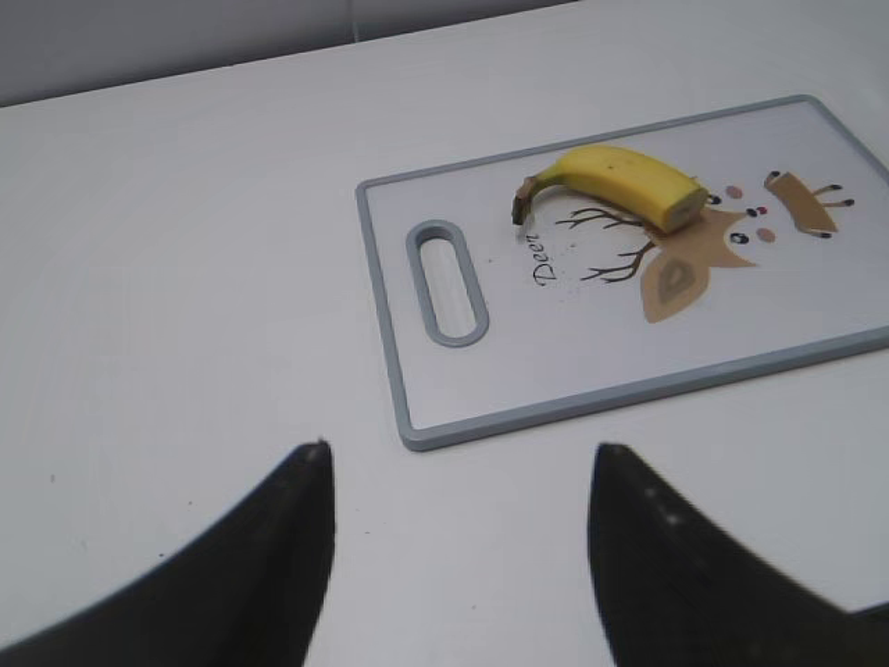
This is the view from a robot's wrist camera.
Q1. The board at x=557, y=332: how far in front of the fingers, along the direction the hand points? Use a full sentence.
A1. Only counting the approach direction, the board at x=557, y=332 is forward of the fingertip plane by 27.9 centimeters.

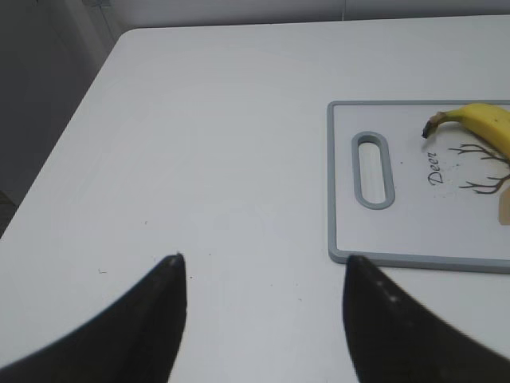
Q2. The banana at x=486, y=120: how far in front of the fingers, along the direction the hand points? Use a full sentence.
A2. Only counting the approach direction, the banana at x=486, y=120 is forward of the fingertip plane by 31.9 centimeters.

